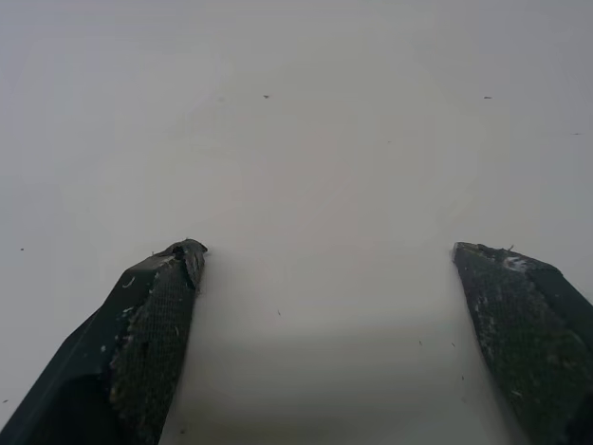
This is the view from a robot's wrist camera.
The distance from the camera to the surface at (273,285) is 102 mm.
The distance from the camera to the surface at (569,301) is 65 mm.
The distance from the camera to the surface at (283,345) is 93 mm.
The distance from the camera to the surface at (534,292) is 69 mm.
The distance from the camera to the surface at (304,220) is 114 mm.
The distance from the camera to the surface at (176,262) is 86 mm.
